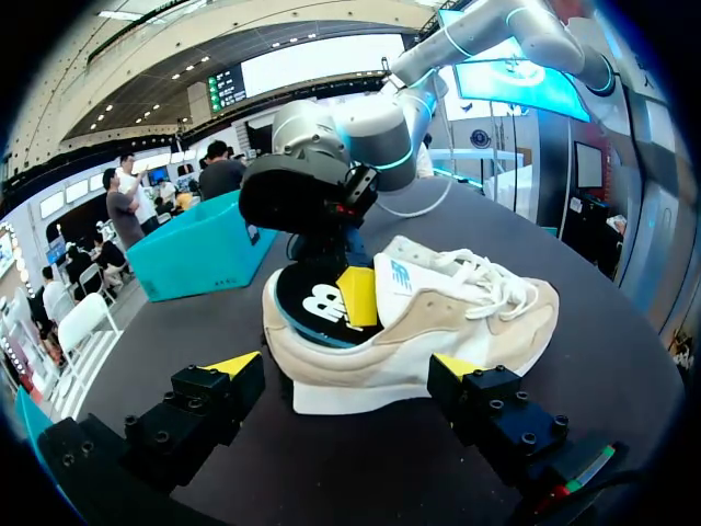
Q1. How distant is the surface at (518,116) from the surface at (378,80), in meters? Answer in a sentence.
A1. distance from the surface at (378,80) to the surface at (518,116) is roughly 5.236 meters

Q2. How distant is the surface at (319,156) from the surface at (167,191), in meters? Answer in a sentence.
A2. distance from the surface at (167,191) to the surface at (319,156) is roughly 6.193 meters

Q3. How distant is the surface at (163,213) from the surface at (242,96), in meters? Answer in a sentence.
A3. distance from the surface at (242,96) to the surface at (163,213) is roughly 4.201 meters

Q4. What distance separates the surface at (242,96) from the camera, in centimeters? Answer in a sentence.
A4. Measured from the camera, the surface at (242,96) is 502.6 centimeters away.

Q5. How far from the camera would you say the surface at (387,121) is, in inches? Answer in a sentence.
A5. The depth of the surface at (387,121) is 9.0 inches.

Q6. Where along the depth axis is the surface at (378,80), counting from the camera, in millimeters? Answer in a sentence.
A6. The range from the camera to the surface at (378,80) is 5327 millimeters.

